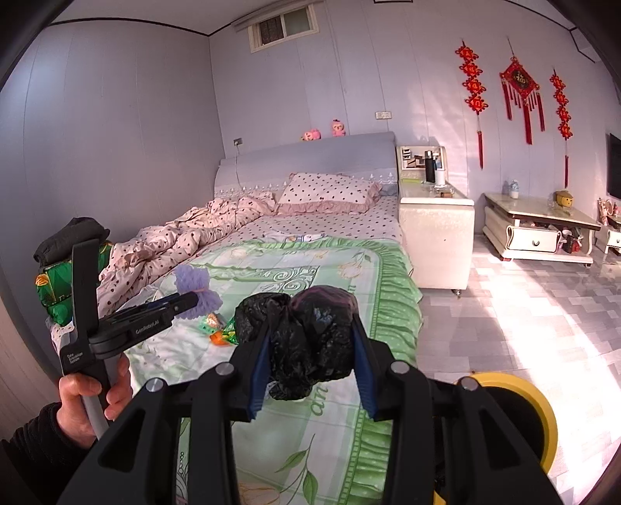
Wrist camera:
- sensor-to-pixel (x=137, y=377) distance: 0.430 metres
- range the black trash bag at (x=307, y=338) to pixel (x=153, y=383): 0.073 metres
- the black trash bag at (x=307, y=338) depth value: 0.111 metres
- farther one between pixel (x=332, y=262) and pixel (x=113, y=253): pixel (x=113, y=253)
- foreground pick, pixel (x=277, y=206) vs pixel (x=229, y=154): pixel (x=277, y=206)
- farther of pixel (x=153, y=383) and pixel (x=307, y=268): pixel (x=307, y=268)
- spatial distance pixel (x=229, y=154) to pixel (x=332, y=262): 2.551 metres
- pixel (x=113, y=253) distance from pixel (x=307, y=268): 1.179 metres
